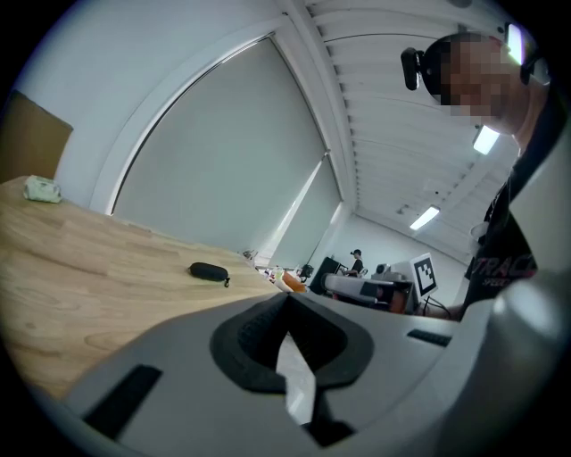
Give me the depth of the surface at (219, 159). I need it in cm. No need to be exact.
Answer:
about 86 cm
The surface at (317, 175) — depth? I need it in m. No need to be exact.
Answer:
about 2.08 m
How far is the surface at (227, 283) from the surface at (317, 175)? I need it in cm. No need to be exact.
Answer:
about 205 cm
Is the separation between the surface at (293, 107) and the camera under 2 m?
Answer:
yes
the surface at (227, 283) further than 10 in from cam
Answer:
yes
